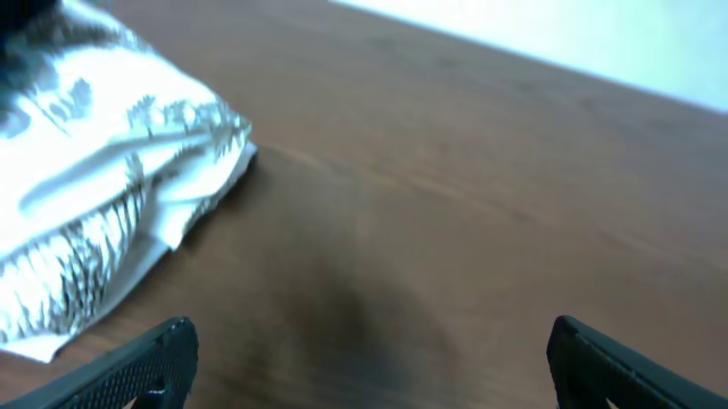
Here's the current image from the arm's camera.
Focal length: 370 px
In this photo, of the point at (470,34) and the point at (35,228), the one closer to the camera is the point at (35,228).
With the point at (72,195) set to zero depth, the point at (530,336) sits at 10.7 cm.
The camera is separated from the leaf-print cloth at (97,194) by 14.7 cm.
